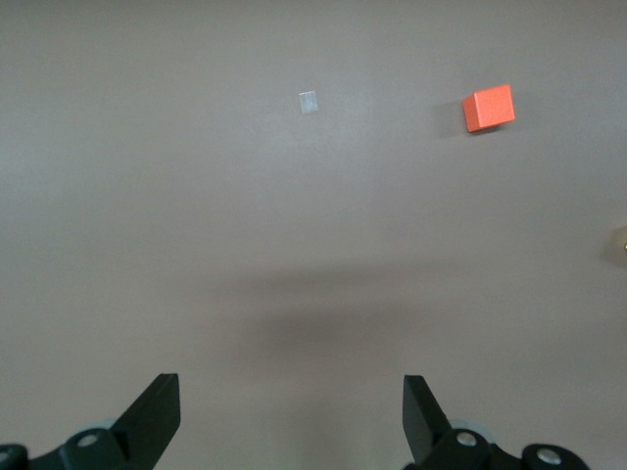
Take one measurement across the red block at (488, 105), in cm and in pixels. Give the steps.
Physical size: about 5.0 cm
Edges: (484, 89), (493, 125)
Size in the image = sqrt((493 - 484)^2 + (125 - 89)^2) = 37 px
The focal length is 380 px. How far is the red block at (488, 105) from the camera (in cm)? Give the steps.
Distance = focal length * physical size / size in the image = 380 * 5.0 / 37 = 51.4 cm
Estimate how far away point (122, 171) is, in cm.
59.3
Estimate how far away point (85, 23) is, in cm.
56.1
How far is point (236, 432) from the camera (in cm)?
65.6
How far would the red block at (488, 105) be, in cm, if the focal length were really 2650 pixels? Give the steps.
Distance = focal length * physical size / size in the image = 2650 * 5.0 / 37 = 358.1 cm
